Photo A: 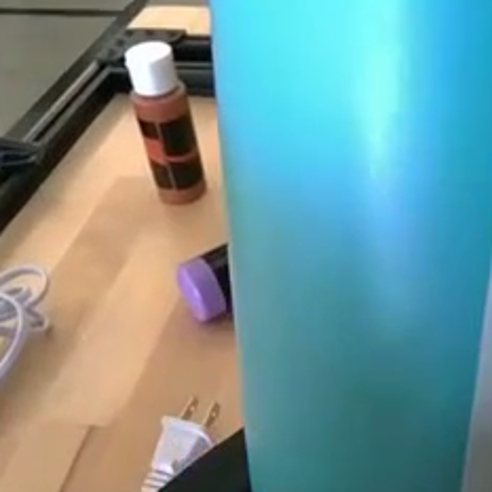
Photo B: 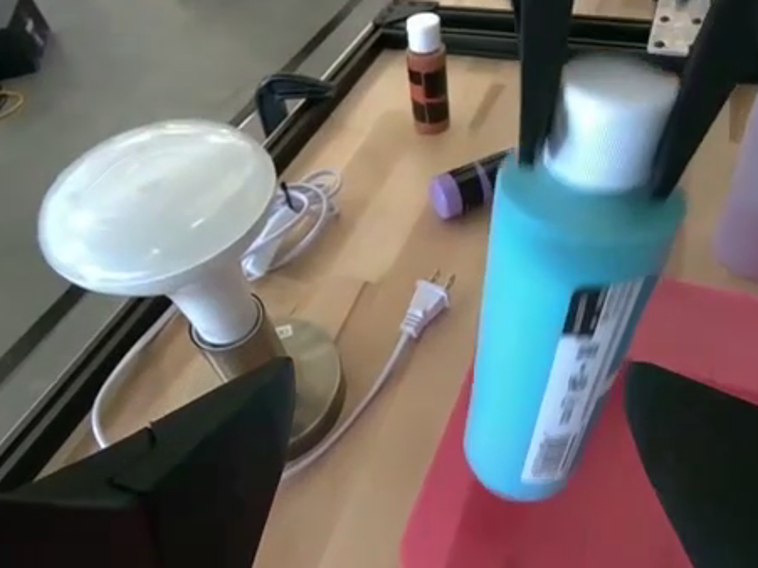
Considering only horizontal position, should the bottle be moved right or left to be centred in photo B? Left
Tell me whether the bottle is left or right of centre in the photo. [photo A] Left
